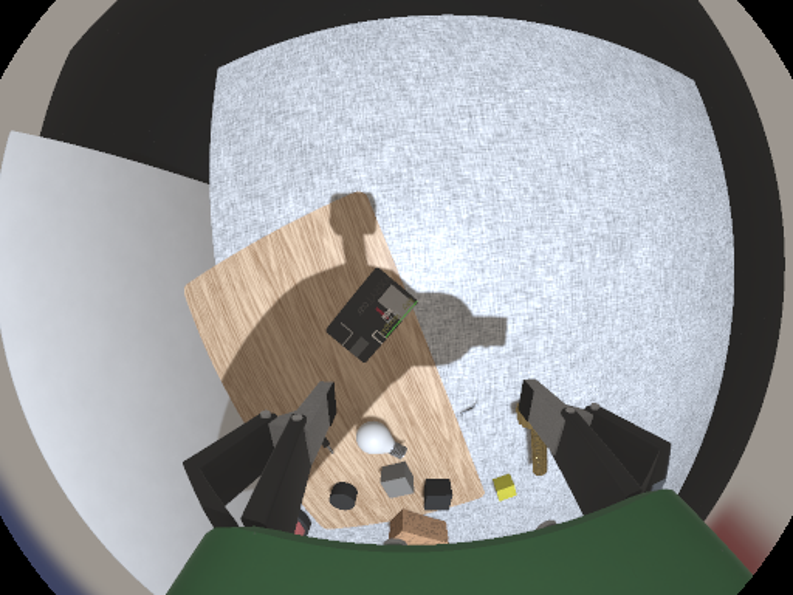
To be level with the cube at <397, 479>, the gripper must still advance 104 millimetres.
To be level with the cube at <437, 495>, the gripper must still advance 103 millimetres.
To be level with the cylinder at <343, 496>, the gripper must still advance 111 millimetres.
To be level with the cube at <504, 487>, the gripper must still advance 111 millimetres.
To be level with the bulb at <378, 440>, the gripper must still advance 101 millimetres.
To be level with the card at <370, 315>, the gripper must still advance 134 millimetres.
